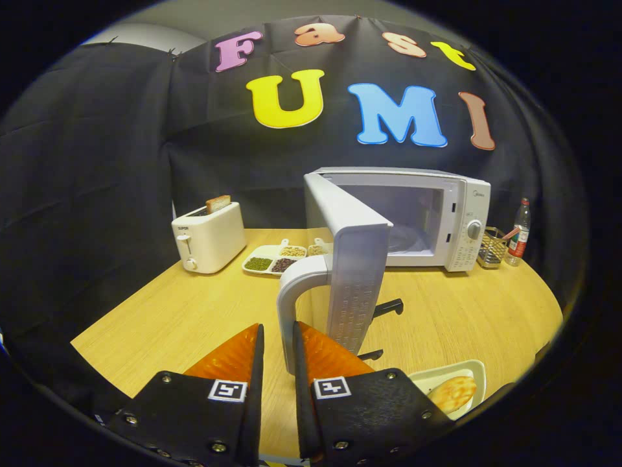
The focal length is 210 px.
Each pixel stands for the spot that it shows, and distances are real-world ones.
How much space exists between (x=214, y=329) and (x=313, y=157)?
0.697 metres

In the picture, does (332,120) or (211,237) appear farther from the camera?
(332,120)

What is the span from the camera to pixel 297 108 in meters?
0.673

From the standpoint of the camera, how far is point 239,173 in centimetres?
79.2

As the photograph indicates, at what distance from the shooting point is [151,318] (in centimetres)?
31.4

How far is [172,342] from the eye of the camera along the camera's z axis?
0.261 meters

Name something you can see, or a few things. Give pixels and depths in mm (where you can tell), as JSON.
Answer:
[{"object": "wire basket", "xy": [494, 247]}, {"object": "white plate", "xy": [475, 370]}, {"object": "white toaster", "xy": [209, 237], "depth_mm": 466}, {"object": "wooden table", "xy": [180, 323], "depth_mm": 311}, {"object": "bottle", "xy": [521, 236]}, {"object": "round flat bread", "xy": [455, 393]}]

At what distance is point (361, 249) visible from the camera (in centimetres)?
10.8

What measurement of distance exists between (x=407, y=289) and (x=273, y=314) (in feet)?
0.898

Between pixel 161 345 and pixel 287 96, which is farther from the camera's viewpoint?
pixel 287 96

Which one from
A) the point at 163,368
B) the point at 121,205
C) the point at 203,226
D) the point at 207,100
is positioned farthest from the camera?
the point at 207,100

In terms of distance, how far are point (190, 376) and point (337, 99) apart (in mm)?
875

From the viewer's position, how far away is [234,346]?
0.100m

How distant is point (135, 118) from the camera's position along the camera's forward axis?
516mm

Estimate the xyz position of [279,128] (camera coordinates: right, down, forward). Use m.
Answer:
(-0.103, -0.463, 0.712)

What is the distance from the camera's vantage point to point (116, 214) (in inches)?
21.18

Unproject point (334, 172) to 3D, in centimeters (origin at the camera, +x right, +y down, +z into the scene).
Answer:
(4.8, -13.7, 39.9)

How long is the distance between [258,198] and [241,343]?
775mm
